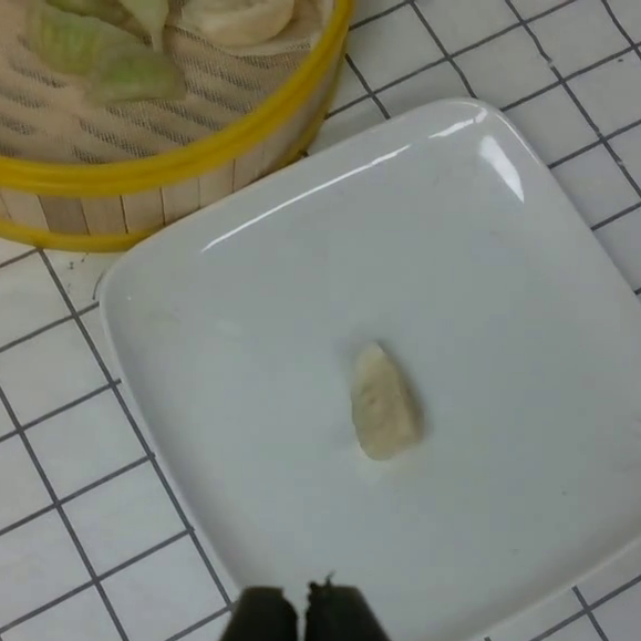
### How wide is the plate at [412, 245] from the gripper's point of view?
Close to 237 mm.

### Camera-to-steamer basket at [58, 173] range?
About 423 mm from the camera.

